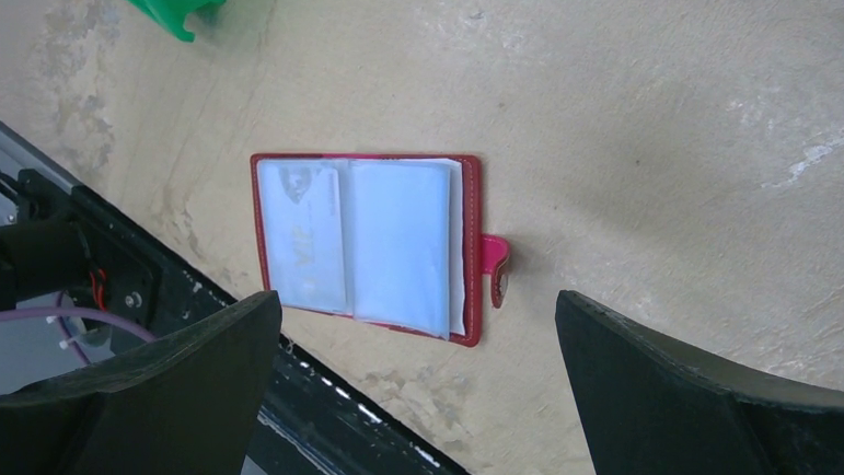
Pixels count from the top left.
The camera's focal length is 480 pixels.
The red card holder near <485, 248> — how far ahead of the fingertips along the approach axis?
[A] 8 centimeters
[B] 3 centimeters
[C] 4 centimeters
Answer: A
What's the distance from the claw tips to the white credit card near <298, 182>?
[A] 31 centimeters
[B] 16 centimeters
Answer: B
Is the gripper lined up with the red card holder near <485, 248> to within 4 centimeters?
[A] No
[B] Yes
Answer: A
